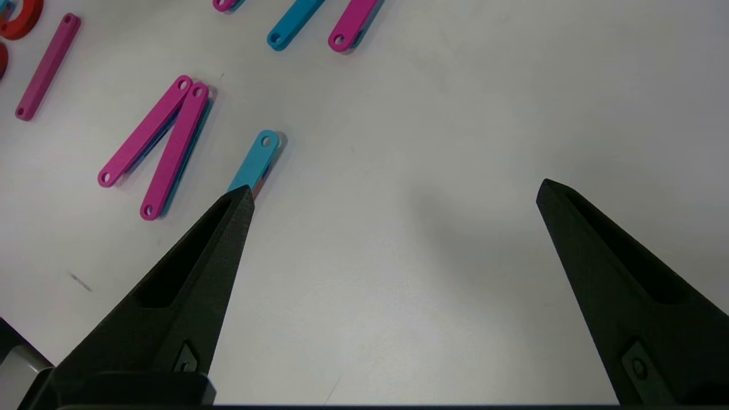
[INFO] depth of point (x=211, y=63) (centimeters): 34.3
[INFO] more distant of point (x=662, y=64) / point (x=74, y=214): point (x=74, y=214)
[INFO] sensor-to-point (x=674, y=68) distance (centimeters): 23.7
